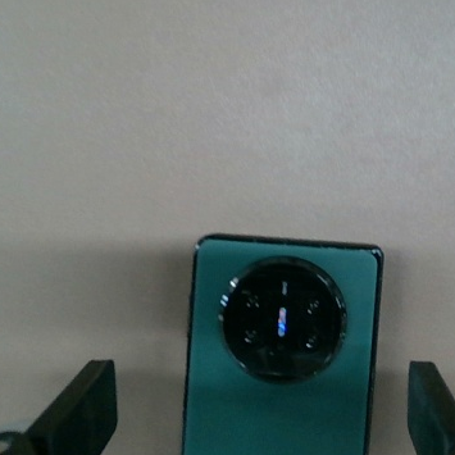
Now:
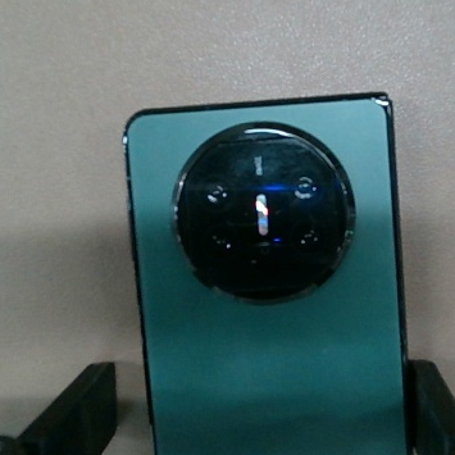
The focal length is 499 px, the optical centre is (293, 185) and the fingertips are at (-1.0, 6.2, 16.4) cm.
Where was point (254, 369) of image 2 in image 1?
[260, 427]
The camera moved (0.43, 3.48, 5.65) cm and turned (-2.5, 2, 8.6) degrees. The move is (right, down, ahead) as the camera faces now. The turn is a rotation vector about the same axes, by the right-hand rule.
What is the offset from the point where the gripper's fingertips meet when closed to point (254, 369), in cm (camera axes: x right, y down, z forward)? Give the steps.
In image 1: (260, 427)
Lens distortion: small
Corrected for the turn = (260, 427) rotated by (2.5, -2, -8.6) degrees = (278, 405)
Parallax in y = 405 - 369 = 36 px
Pixels from centre = 405 - 185 = 220 px
Depth = (focal length · move down - pixels from centre · move ahead) / parallax = (499 · 3.48 - 220 · 5.65) / 36 = (1736.52 - 1243) / 36 = 493.52 / 36 = 13.7 cm
Right of the camera = (x - centre x) · depth / focal length = (254 - 293) · 13.7 / 499 = -1.1 cm
Down from the camera = (y - centre y) · depth / focal length = (369 - 185) · 13.7 / 499 = 5.1 cm
Offset = (right, down, depth) - fingertips = (-1.1, 5.1, 13.7) - (-1.0, 6.2, 16.4) = (-0.1, -1.1, -2.7) cm
Between the fingers? maybe
